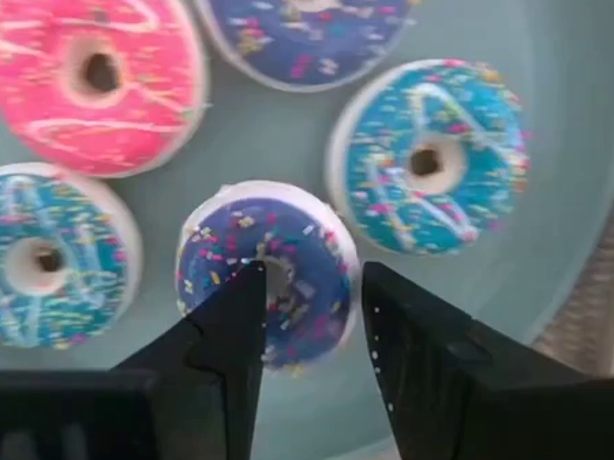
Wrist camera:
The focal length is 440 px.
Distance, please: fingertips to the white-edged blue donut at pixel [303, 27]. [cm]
6.1cm
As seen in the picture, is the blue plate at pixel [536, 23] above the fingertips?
yes
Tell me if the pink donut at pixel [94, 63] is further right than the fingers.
no
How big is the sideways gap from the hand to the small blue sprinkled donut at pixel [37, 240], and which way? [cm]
left by 6.5cm
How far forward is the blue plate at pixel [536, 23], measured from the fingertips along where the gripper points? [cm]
2.5cm
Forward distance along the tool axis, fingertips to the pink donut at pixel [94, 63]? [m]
0.010m
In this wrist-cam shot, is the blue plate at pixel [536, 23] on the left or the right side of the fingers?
right
